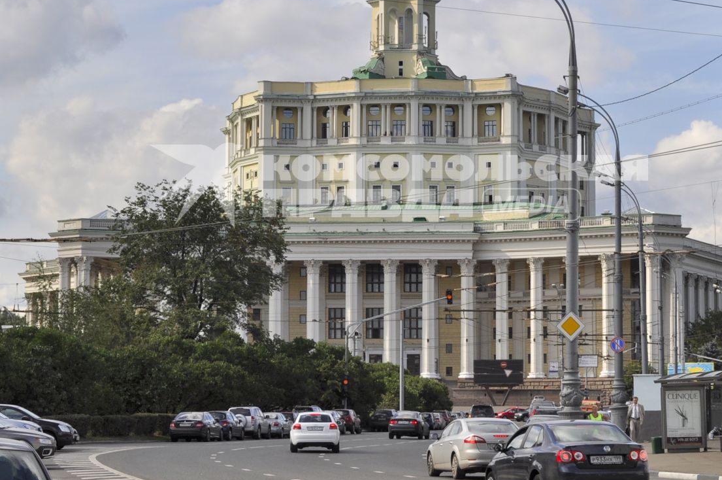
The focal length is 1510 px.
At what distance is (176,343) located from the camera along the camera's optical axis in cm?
7905

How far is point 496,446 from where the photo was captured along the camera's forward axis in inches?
1359

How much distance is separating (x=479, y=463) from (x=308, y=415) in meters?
18.3

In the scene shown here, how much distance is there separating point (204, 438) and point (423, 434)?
13.5 meters

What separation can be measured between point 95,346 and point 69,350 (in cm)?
925

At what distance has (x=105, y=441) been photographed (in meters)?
64.3

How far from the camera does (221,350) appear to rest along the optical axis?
7995 cm

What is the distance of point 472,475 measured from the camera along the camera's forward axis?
36.9 metres

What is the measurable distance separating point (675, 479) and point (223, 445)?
28.3 m

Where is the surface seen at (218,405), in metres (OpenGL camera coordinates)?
(-7.34, -8.50, -78.42)

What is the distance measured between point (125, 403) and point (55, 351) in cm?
971

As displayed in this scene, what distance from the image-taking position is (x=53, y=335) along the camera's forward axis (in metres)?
64.1

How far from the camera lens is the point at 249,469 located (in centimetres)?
3896

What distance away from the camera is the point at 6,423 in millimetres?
41979

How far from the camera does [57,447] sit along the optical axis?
4955 centimetres

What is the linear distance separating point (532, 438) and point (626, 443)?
1614 mm

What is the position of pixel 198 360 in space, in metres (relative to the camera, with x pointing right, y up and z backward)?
(-8.29, -6.13, -77.80)

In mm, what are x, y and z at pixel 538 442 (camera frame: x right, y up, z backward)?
(2648, -3009, -22546)
